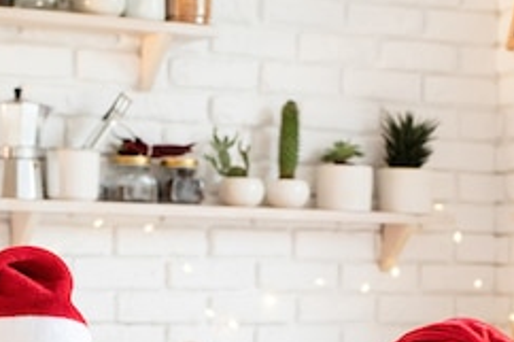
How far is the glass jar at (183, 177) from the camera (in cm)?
393.0
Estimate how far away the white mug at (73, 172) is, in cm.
376.6
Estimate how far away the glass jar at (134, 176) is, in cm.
389.1
